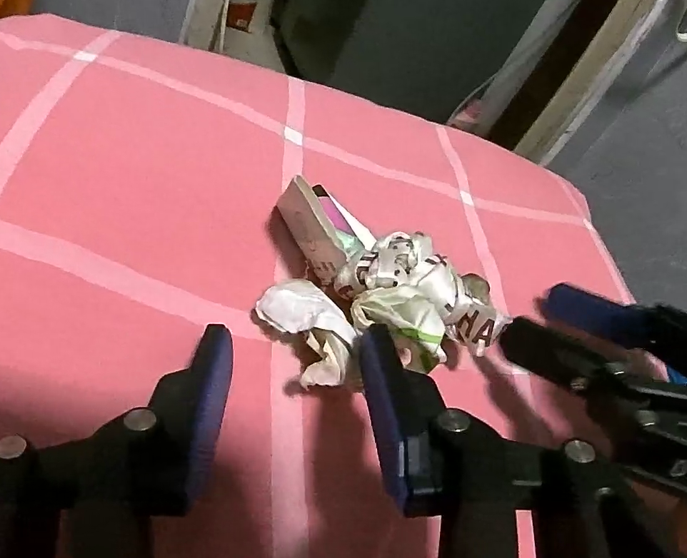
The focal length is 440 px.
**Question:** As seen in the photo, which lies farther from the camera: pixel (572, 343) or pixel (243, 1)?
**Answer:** Pixel (243, 1).

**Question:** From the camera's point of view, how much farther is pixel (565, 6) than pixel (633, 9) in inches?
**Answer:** 11.5 in.

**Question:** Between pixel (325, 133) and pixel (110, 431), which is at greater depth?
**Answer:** Pixel (325, 133).

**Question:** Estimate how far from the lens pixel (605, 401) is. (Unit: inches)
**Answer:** 4.8 in.

